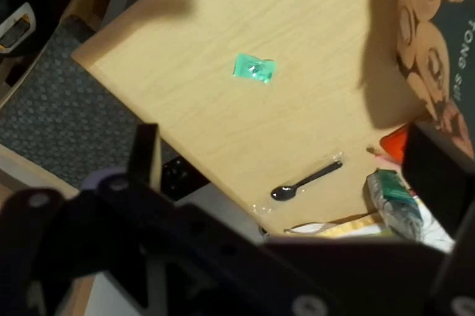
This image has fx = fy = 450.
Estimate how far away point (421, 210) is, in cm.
72.4
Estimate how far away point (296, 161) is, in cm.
75.3
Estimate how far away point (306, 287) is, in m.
0.073
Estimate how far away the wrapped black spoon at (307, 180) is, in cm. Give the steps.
Actual size ≈ 13.6 cm
Opposite edges: (272, 198), (342, 163)
Size in pixels = √((342 − 272)² + (198 − 163)²) = 78 px
Depth = focal length × actual size ÷ size in pixels = 450 × 13.6 ÷ 78 = 78.5 cm
